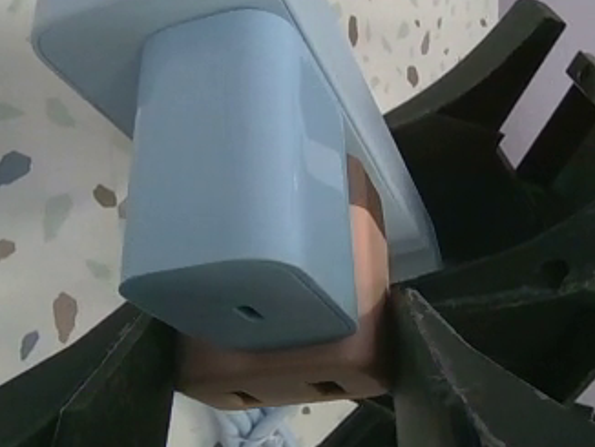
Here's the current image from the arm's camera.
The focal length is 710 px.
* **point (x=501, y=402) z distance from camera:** 8.5 cm.
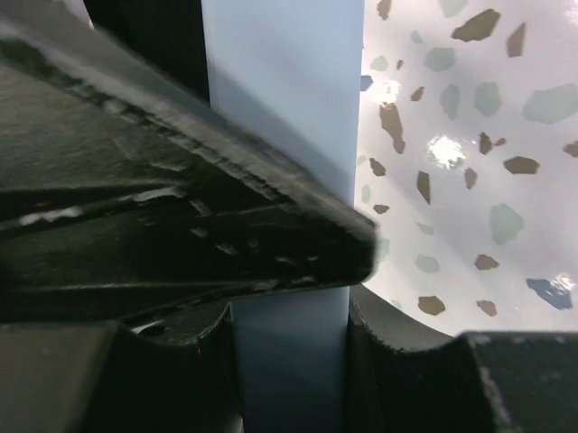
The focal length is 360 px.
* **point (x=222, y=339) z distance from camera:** 7.5 cm.
